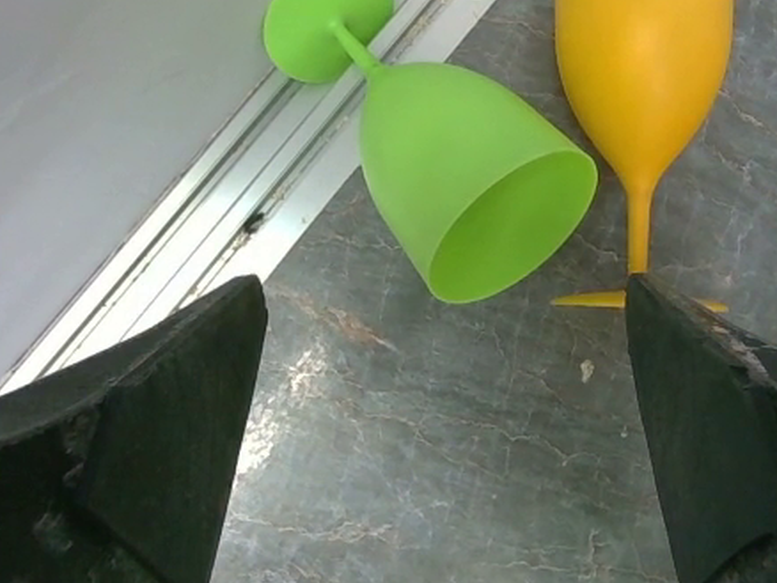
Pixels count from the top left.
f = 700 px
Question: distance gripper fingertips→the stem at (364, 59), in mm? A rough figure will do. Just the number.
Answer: 216

